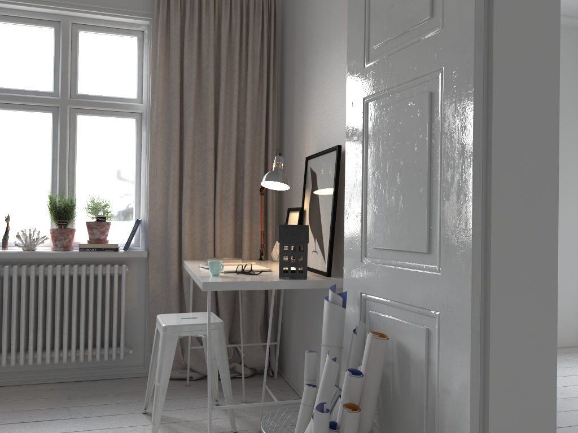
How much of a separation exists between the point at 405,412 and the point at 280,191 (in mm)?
2128

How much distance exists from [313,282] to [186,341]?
4.70 feet

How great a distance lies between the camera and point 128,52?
11.2ft

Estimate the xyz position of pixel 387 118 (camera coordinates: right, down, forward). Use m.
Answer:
(0.34, -0.33, 1.71)

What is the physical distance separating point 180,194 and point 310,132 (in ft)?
3.26

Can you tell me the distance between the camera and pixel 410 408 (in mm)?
1573

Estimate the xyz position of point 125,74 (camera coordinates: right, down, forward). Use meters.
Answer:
(-1.11, -0.95, 3.40)

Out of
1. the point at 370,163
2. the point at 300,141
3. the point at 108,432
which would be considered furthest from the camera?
the point at 300,141

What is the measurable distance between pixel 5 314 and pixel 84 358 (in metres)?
0.53

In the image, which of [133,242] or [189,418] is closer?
[189,418]

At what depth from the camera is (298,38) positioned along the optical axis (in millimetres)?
3155

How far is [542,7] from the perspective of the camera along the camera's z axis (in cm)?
141

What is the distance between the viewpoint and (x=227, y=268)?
2.48m

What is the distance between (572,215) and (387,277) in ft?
10.9

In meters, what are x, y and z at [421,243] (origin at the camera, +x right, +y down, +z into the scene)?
(0.41, 0.09, 1.54)

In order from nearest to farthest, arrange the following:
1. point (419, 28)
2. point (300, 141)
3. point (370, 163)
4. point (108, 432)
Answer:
1. point (419, 28)
2. point (370, 163)
3. point (108, 432)
4. point (300, 141)

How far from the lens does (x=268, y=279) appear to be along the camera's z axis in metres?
2.16

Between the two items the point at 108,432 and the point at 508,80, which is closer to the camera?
the point at 508,80

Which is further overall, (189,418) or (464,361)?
(189,418)

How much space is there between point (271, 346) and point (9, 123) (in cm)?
222

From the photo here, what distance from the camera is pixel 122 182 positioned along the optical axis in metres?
3.39

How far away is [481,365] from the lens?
4.52 feet

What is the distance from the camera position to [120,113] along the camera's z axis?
3363mm
